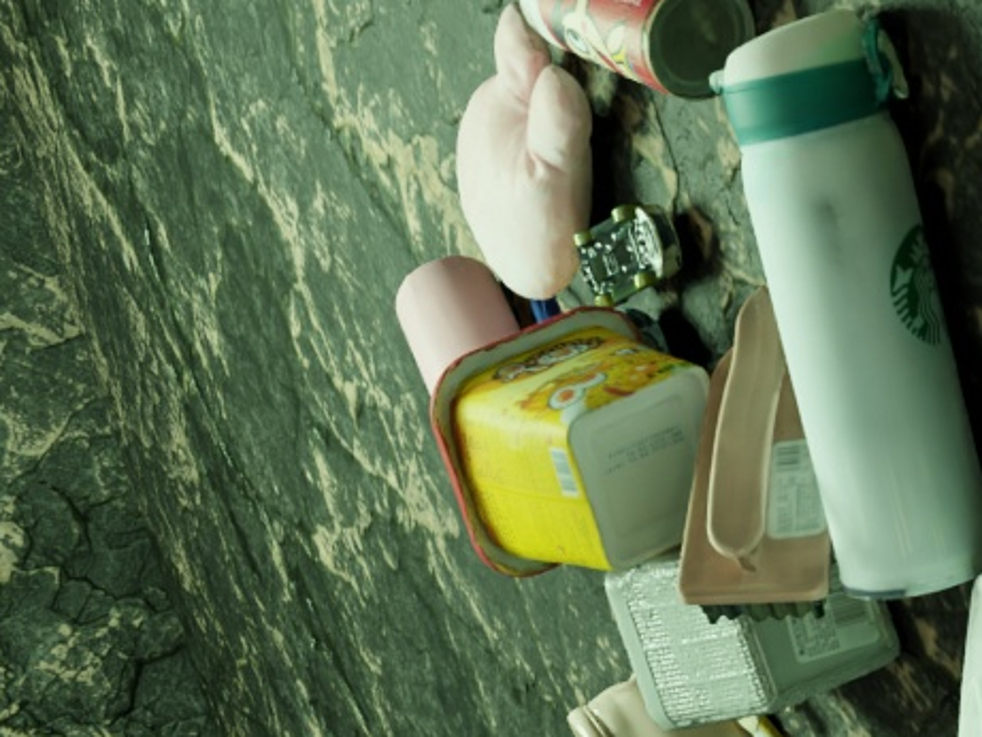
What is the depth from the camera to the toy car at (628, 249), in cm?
97.6
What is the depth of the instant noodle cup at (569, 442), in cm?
91.7
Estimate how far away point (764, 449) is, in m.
0.802
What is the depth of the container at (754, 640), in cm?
91.6
